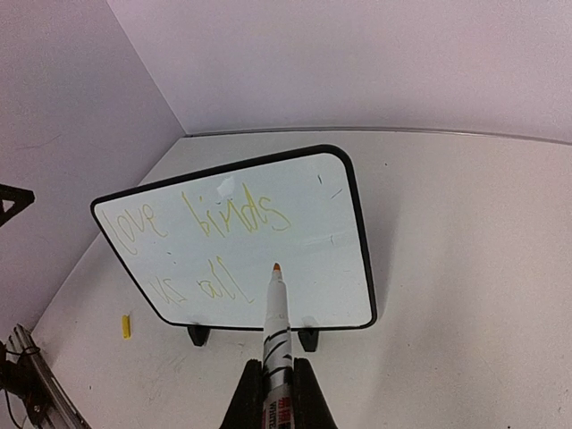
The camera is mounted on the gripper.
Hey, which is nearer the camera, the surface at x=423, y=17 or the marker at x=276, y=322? The marker at x=276, y=322.
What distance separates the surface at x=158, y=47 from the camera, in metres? About 0.696 metres.
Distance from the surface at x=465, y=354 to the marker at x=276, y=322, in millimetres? About 278 millimetres.
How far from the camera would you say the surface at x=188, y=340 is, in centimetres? About 40.5 centimetres.
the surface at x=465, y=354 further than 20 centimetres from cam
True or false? True.
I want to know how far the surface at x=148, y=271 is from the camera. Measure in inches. About 13.8 inches.
